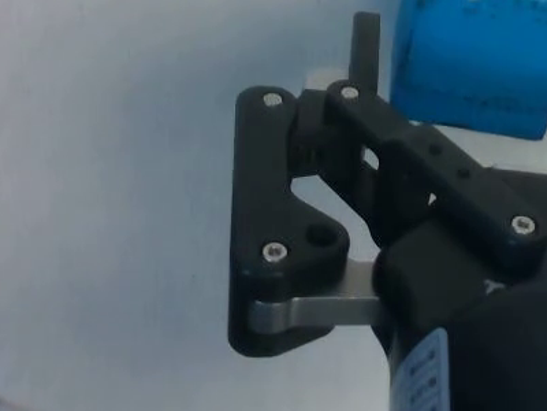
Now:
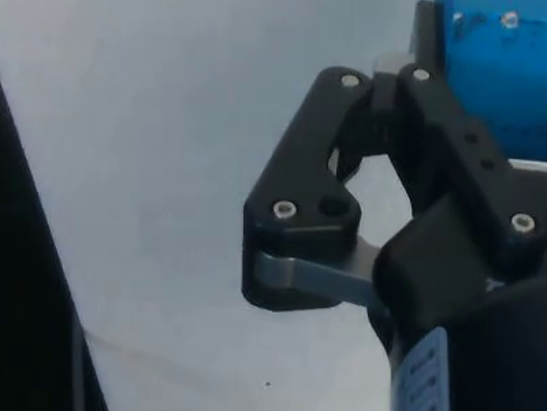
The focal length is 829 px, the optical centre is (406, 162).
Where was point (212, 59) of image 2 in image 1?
[157, 56]
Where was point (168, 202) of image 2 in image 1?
[98, 239]
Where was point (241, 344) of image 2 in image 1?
[191, 409]
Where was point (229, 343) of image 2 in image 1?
[176, 407]
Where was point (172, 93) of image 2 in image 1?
[102, 101]
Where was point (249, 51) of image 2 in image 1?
[209, 46]
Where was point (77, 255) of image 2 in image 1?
out of view
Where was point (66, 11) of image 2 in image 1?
out of view
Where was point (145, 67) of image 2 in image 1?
[64, 65]
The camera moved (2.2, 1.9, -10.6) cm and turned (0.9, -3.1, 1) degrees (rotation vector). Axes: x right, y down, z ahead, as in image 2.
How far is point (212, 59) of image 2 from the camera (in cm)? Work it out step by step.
Match in image 1: (157, 56)
Lens distortion: small
Without the rotation = (157, 56) rotated by (-0.9, 3.1, -1) degrees = (204, 75)
Shift in y = 75 - 59 = 16 px
Pixels from centre = 75 - 162 = -87 px
Depth = (focal length · move down - pixels from centre · move ahead) / shift = (829 · 1.9 - (-87) · (-10.6)) / 16 = (1575.1 - 922.2) / 16 = 652.9 / 16 = 40.8 cm
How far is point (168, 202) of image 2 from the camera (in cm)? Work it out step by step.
Match in image 1: (98, 239)
Lens distortion: small
Without the rotation = (98, 239) rotated by (-0.9, 3.1, -1) degrees = (149, 256)
Shift in y = 256 - 202 = 54 px
Pixels from centre = 256 - 162 = 94 px
Depth = (focal length · move down - pixels from centre · move ahead) / shift = (829 · 1.9 - 94 · (-10.6)) / 54 = (1575.1 - (-996.4)) / 54 = 2571.5 / 54 = 47.6 cm
